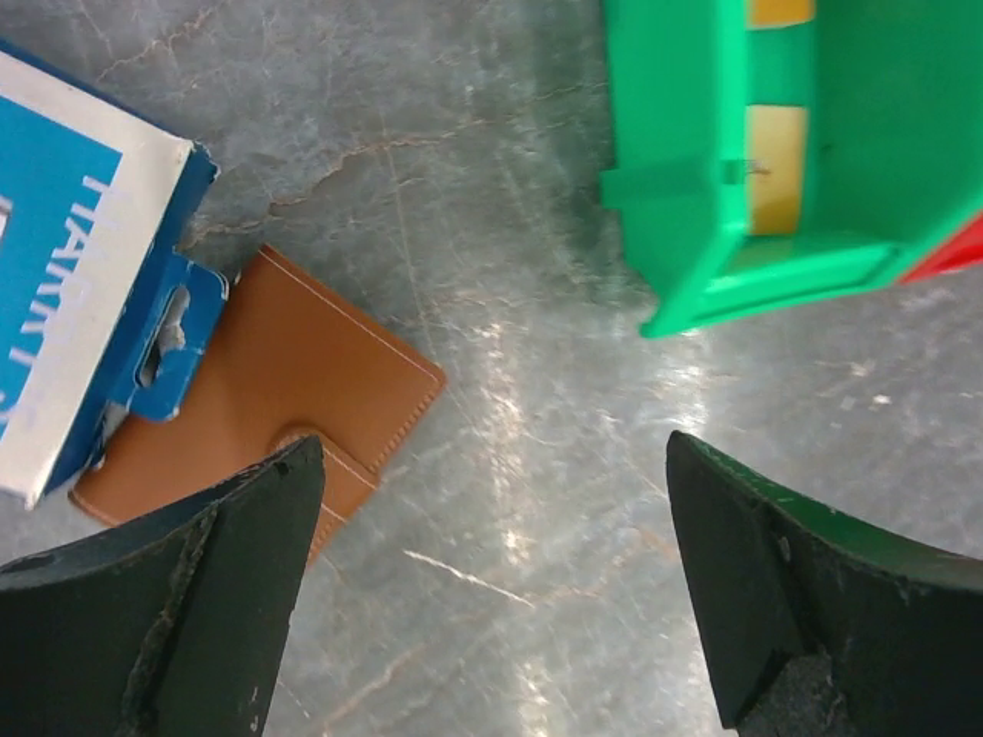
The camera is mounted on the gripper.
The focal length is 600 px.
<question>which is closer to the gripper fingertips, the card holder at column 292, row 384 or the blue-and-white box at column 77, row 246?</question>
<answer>card holder</answer>
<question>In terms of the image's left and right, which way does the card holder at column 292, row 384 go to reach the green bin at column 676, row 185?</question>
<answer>right</answer>
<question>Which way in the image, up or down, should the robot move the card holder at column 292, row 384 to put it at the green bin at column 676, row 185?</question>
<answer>up</answer>
